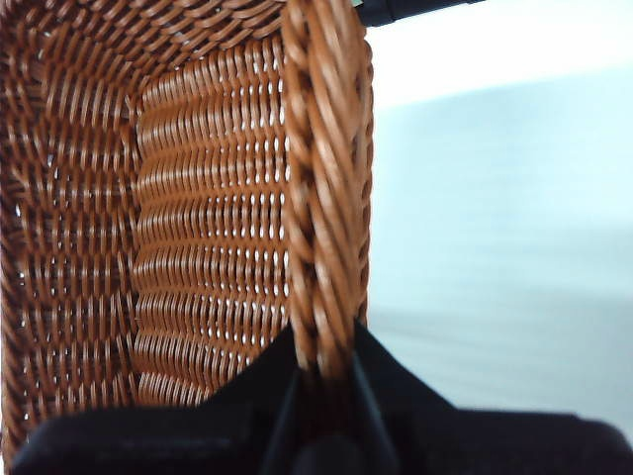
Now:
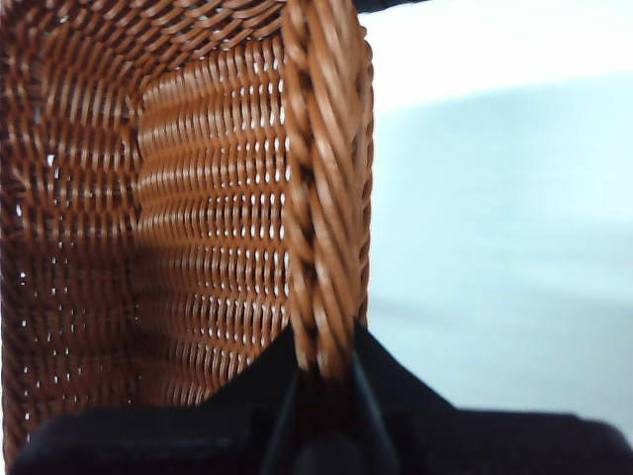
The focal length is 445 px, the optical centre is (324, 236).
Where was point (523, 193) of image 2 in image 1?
[479, 209]
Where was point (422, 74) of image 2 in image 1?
[384, 98]
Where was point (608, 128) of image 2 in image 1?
[555, 144]
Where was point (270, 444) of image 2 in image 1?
on the gripper
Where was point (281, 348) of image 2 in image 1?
on the gripper
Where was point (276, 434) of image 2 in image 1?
on the gripper
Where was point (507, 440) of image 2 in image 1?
on the gripper
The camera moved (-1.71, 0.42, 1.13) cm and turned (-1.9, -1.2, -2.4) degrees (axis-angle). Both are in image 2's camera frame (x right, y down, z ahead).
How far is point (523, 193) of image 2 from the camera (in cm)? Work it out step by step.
In image 1: (479, 209)
Lens distortion: small
With the camera's turn undone = (479, 209) rotated by (1.9, 1.2, 2.4) degrees = (491, 201)
Parallax in x = 491 − 523 = -32 px
Pixels from centre = 491 − 324 = 167 px
Depth = (focal length × move right − pixels from centre × move ahead) ÷ parallax = (445 × (-1.71) − 167 × 1.13) ÷ (-32) = (-760.95 − 188.71) ÷ (-32) = -949.66 ÷ (-32) = 29.7 cm
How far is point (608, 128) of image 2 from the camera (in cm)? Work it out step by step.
In image 1: (555, 144)
Lens distortion: small
With the camera's turn undone = (555, 144) rotated by (1.9, 1.2, 2.4) degrees = (573, 138)
Parallax in x = 573 − 608 = -35 px
Pixels from centre = 573 − 324 = 249 px
Depth = (focal length × move right − pixels from centre × move ahead) ÷ parallax = (445 × (-1.71) − 249 × 1.13) ÷ (-35) = (-760.95 − 281.37) ÷ (-35) = -1042.32 ÷ (-35) = 29.8 cm
